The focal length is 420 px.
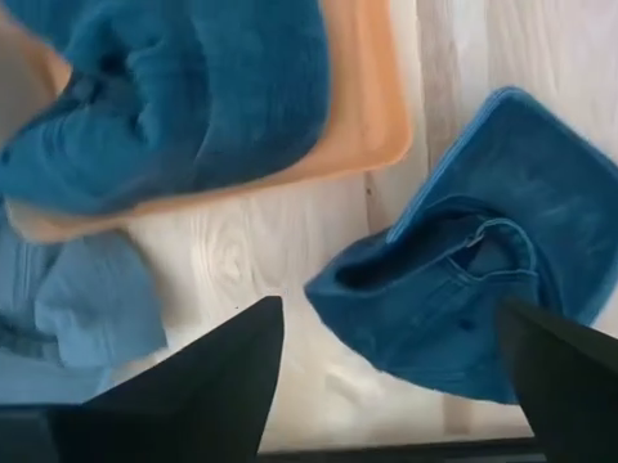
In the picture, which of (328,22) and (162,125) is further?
(328,22)

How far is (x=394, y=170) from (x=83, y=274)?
23.5 cm

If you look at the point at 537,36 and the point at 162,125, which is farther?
the point at 537,36

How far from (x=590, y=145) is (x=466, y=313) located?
0.14 meters

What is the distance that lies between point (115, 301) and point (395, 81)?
0.825 feet

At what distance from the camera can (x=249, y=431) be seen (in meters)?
0.08

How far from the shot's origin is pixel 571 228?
0.26m

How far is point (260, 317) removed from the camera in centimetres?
9.3

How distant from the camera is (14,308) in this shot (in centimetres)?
32.4

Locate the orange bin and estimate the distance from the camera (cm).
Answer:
(375, 103), 29.2 cm

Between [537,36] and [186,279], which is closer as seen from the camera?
[537,36]

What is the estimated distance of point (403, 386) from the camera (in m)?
0.33

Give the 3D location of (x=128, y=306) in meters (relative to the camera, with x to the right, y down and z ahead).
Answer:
(-0.127, 0.053, 0.305)

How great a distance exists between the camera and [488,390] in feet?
0.94

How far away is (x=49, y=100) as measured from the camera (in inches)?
12.56

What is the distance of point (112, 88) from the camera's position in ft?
0.83

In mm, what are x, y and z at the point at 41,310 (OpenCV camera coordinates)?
(-194, 58, 318)

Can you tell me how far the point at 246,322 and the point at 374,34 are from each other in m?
0.25
